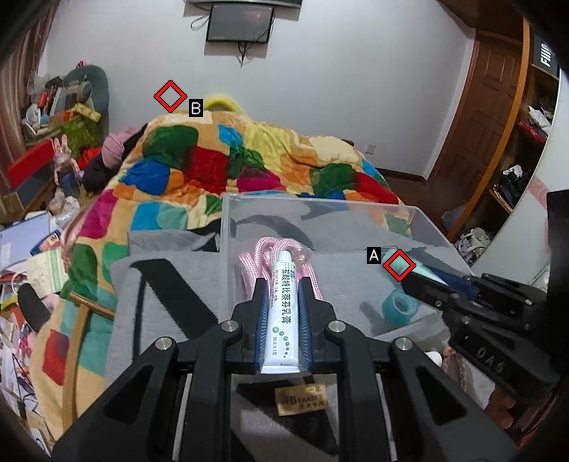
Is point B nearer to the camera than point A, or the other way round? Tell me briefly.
Point A is closer.
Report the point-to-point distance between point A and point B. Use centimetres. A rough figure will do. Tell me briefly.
Around 165 cm, point to point.
